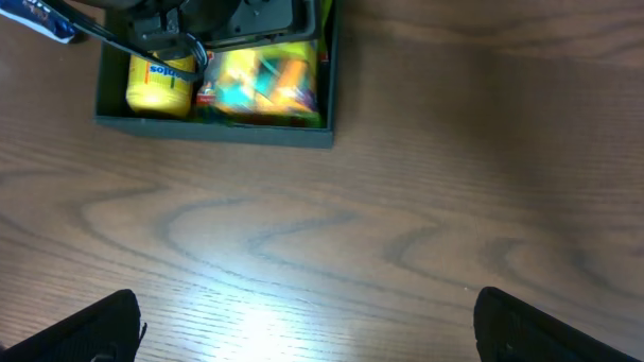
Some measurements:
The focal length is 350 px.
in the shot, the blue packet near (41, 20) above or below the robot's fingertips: above
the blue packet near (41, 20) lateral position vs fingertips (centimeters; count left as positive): 26.8
